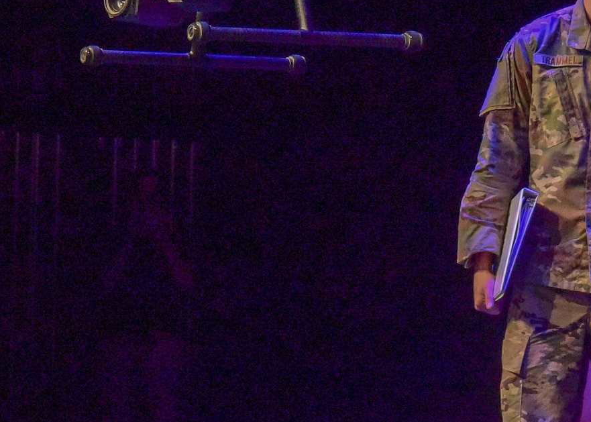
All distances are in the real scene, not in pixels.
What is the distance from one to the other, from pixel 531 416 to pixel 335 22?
5007 millimetres

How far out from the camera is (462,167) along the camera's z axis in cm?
1106

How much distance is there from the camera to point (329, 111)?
11314 mm

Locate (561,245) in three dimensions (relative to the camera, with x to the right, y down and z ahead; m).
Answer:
(0.54, 0.07, 6.39)

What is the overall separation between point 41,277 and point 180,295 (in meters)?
0.54

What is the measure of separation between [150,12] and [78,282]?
4.75m

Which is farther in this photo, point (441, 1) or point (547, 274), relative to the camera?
point (441, 1)

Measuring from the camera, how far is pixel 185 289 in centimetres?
1099

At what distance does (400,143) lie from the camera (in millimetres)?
11211

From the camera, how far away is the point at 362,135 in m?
11.2

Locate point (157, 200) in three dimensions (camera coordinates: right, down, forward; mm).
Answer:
(-477, -37, 11048)

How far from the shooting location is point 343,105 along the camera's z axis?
11.3 m

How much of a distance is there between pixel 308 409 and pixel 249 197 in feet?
2.55

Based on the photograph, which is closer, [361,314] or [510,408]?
[510,408]

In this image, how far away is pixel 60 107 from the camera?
10830mm

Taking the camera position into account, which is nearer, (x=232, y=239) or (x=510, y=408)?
(x=510, y=408)

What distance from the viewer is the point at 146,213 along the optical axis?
11003mm

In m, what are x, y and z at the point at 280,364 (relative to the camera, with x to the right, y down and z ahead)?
(-0.05, 0.54, 11.09)

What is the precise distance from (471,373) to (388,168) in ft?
2.59

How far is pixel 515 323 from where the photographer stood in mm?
6424

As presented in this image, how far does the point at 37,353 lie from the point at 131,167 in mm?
827
